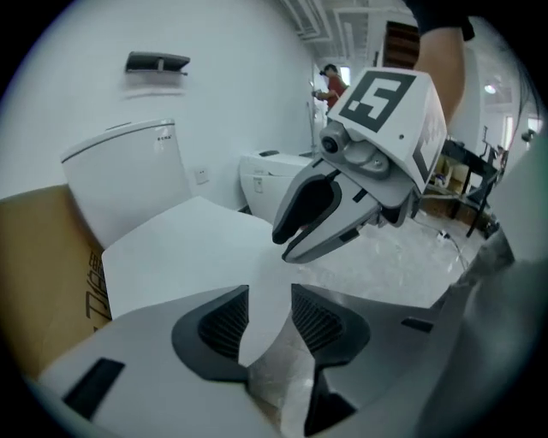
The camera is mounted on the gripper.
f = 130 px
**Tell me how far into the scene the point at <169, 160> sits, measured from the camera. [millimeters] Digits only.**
337

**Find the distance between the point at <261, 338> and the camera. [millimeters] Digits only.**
129

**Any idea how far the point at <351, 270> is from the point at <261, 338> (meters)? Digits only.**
0.671

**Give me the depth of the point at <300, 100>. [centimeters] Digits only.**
156.1

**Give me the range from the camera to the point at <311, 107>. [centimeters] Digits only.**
196.6

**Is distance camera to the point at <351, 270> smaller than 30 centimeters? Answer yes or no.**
no

